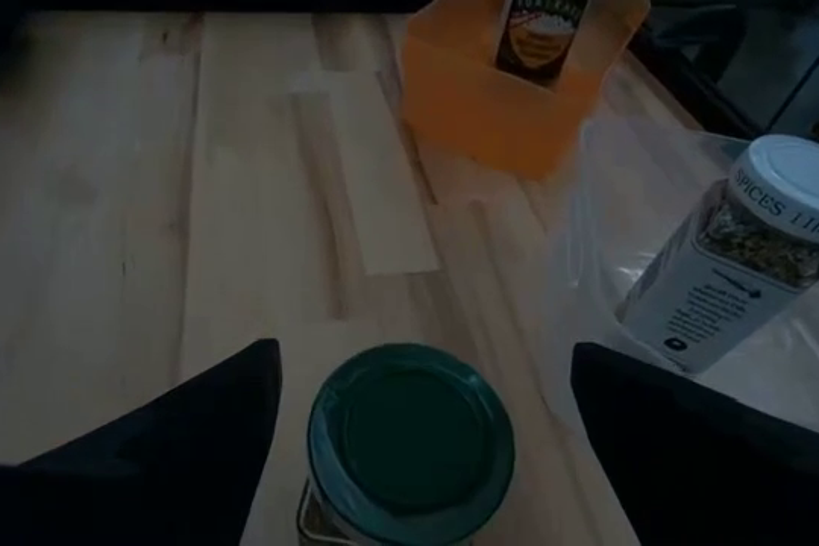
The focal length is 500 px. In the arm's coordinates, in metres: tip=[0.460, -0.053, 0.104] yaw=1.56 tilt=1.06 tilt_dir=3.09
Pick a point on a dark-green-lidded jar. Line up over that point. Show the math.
Dark-green-lidded jar: at (411, 440)
Spot straight below the gripper: (431, 376)
Offset right in the picture ~ -0.005 m
Offset up in the picture ~ -0.016 m
Picture right, in the arm's axes = (cos(yaw), sin(yaw)) = (cos(1.56), sin(1.56)) = (0.011, 1.000)
Picture up, in the arm's axes = (-sin(yaw), cos(yaw)) = (-1.000, 0.011)
Move = offset right * picture right + offset up * picture up = -0.005 * (0.011, 1.000) + (-0.016) * (-1.000, 0.011) = (0.016, -0.005) m
New position = tip + move = (0.460, -0.053) + (0.016, -0.005) = (0.476, -0.058) m
Distance to move = sqrt(0.016**2 + (-0.005)**2) = 0.017 m
Lined up already (within 0.02 m)? 0.017 < 0.02, so yes
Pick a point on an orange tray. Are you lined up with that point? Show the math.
Orange tray: at (483, 105)
Spot straight below the gripper: (431, 376)
Offset right in the picture ~ 0.055 m
Offset up in the picture ~ 0.225 m
Picture right, in the arm's axes = (cos(yaw), sin(yaw)) = (cos(1.56), sin(1.56)) = (0.011, 1.000)
Picture up, in the arm's axes = (-sin(yaw), cos(yaw)) = (-1.000, 0.011)
Move = offset right * picture right + offset up * picture up = 0.055 * (0.011, 1.000) + 0.225 * (-1.000, 0.011) = (-0.224, 0.057) m
New position = tip + move = (0.460, -0.053) + (-0.224, 0.057) = (0.236, 0.004) m
Distance to move = sqrt((-0.224)**2 + 0.057**2) = 0.231 m
Lined up (within 0.02 m)? 0.231 >= 0.02, so no
